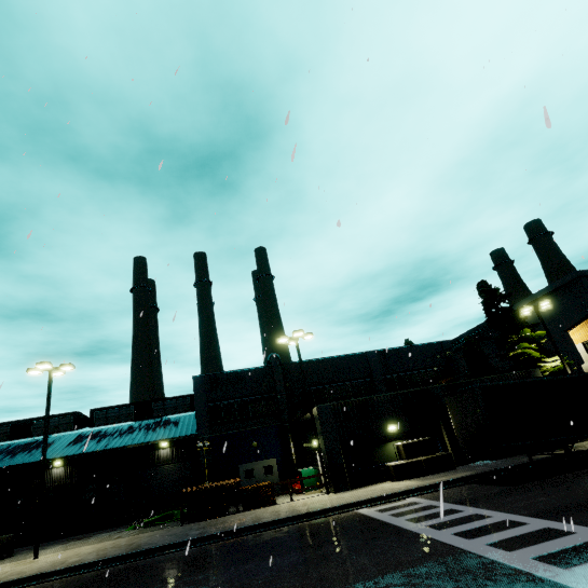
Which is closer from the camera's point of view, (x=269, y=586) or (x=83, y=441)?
(x=269, y=586)

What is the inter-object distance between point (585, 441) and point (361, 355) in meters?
16.3

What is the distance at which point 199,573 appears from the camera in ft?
32.9

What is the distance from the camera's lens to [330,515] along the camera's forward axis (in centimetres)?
1500

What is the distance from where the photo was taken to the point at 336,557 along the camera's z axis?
9.36 m

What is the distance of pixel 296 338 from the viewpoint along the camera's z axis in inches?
937

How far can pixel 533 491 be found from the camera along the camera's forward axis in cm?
1292

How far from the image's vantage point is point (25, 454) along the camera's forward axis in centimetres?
2684

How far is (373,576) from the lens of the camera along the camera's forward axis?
7592 millimetres

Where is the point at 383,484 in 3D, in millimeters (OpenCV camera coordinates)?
(5055, 11078, 19635)

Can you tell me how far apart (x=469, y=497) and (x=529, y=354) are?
1880 centimetres

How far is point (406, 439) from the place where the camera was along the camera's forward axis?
22151mm

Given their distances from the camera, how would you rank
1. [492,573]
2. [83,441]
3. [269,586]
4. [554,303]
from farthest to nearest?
[554,303], [83,441], [269,586], [492,573]

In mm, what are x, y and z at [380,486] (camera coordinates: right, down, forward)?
(4824, 11034, 19436)

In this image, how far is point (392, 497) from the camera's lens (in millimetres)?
16157

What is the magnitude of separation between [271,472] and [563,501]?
67.4 ft

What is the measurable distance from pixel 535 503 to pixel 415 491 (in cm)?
621

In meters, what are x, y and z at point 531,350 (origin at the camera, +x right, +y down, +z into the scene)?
(19.51, 4.87, 29.53)

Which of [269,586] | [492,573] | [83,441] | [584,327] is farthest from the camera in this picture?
[83,441]

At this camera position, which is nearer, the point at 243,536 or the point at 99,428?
the point at 243,536

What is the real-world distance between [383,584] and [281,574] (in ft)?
9.94

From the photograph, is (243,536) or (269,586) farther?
(243,536)

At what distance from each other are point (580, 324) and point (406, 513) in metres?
22.6
